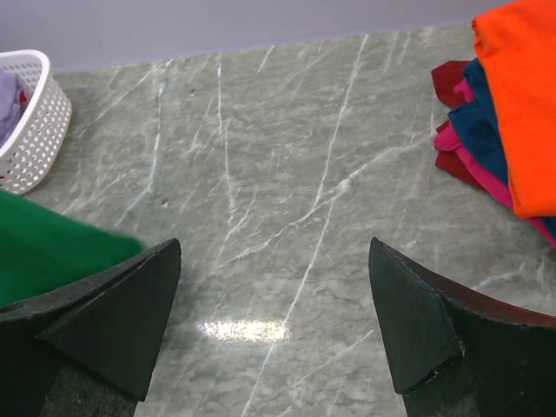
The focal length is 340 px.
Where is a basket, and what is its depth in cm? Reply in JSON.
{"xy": [28, 155], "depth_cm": 46.1}
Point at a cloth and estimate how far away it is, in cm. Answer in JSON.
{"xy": [514, 32], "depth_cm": 29.9}
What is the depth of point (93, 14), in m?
0.529
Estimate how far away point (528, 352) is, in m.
0.051
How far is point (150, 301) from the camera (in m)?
0.118
